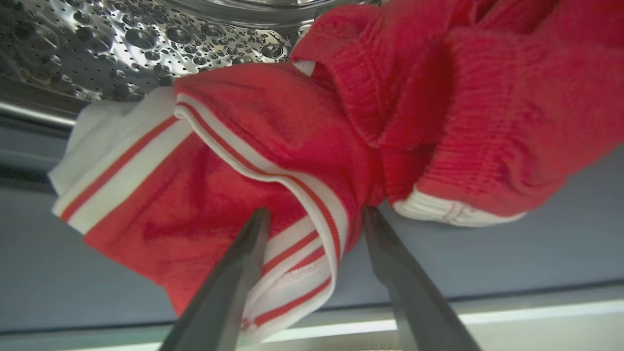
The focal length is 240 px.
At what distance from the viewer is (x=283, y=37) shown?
0.304 m
